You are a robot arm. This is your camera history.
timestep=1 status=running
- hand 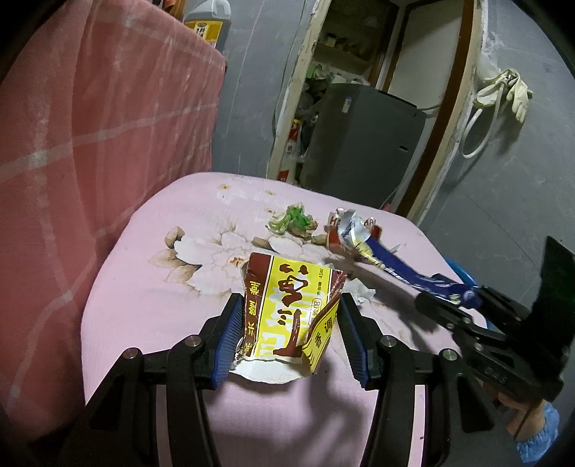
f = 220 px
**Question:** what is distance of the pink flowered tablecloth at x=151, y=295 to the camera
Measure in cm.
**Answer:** 13.7 cm

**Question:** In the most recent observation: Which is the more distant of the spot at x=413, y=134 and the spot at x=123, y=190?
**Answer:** the spot at x=413, y=134

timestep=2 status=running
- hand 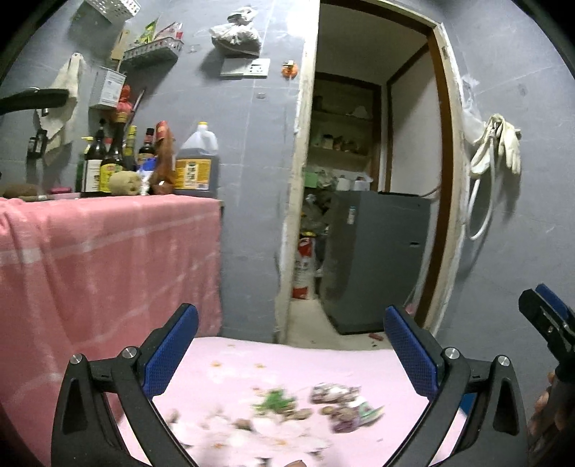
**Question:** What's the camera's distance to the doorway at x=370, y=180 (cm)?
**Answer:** 188.3 cm

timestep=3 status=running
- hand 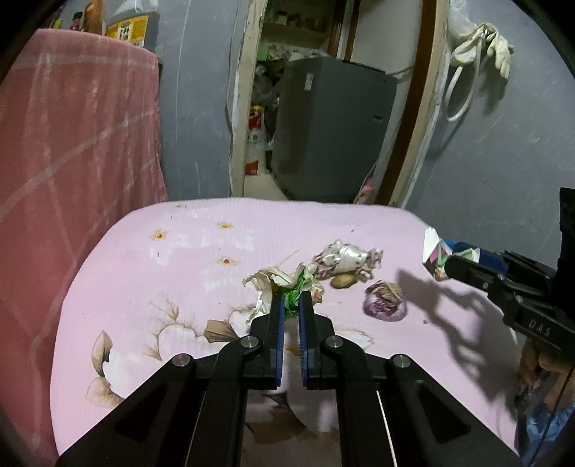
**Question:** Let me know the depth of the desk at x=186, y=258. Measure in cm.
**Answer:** 17.6 cm

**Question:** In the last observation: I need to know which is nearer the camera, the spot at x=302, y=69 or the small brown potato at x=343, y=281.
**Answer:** the small brown potato at x=343, y=281

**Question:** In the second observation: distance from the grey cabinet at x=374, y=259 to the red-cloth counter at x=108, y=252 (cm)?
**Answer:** 115.8 cm

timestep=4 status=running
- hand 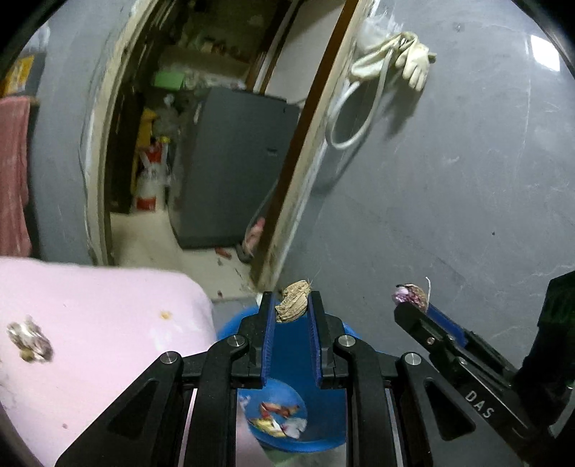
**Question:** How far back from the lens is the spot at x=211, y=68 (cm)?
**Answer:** 128.5 cm

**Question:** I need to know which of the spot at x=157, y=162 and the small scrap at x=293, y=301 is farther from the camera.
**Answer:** the spot at x=157, y=162

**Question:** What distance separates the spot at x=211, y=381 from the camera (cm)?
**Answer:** 5.7 cm

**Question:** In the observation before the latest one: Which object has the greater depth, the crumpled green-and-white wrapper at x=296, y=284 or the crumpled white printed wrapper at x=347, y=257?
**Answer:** the crumpled white printed wrapper

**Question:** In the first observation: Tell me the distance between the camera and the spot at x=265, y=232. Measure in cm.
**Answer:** 24.2 cm

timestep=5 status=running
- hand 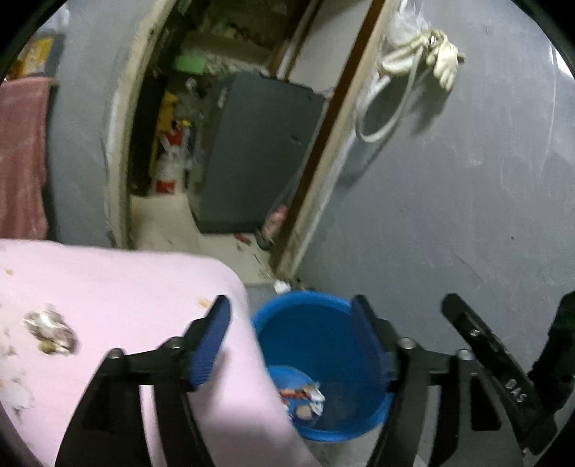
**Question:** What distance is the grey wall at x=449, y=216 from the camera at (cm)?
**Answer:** 50.4 cm

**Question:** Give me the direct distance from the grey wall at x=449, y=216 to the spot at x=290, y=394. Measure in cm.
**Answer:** 64.0 cm

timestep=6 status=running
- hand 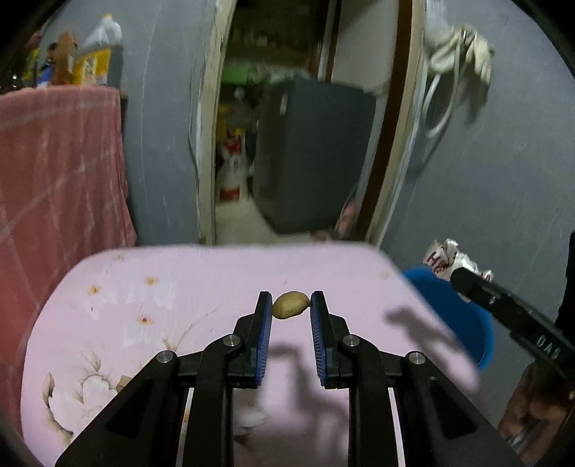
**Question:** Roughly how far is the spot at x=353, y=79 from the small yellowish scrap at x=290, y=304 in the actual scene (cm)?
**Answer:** 157.5 cm

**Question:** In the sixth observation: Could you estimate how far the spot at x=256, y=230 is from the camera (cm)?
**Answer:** 128.2 cm

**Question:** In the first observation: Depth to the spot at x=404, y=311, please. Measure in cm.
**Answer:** 18.2 cm

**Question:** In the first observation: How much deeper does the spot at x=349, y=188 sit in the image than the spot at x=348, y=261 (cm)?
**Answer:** 99.4 cm

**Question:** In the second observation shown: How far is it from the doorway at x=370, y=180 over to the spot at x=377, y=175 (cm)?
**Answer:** 8.3 cm

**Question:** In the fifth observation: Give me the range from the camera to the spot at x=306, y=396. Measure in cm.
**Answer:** 45.3 cm

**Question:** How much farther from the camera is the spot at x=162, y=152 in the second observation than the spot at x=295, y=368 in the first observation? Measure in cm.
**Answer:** 40.8 cm

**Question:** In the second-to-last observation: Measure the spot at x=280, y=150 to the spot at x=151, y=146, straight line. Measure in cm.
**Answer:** 84.3 cm

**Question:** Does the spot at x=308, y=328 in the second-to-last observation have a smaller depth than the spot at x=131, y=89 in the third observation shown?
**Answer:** no

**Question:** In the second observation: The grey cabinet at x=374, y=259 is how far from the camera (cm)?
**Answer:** 113.0 cm

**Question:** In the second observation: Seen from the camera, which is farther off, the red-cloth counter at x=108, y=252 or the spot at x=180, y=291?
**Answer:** the spot at x=180, y=291

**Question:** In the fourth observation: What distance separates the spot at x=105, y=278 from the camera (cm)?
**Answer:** 20.3 cm

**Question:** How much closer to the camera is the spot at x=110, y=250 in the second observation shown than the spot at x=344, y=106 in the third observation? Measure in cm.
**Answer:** 72.2 cm

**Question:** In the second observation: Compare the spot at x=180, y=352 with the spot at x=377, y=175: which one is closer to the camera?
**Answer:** the spot at x=180, y=352

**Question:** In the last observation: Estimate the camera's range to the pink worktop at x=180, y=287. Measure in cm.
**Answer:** 20.3 cm

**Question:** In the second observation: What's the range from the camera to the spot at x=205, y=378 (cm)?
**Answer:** 25.5 cm

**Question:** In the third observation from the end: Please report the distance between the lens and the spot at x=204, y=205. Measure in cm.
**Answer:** 102.0 cm

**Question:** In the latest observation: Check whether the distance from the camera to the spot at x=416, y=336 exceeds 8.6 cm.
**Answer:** yes

